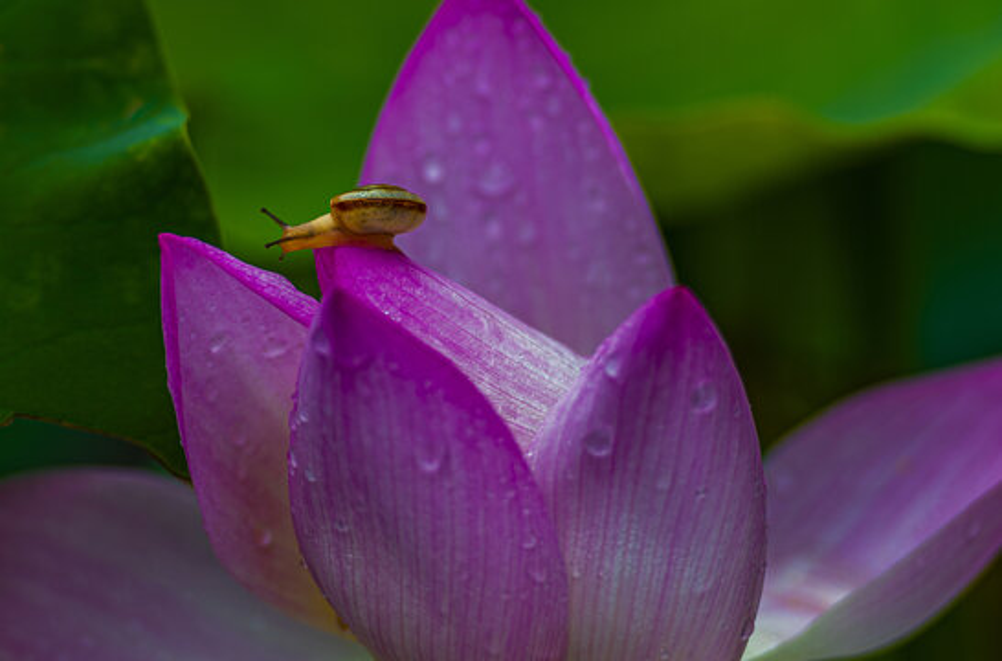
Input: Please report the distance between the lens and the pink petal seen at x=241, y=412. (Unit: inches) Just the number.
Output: 10.3
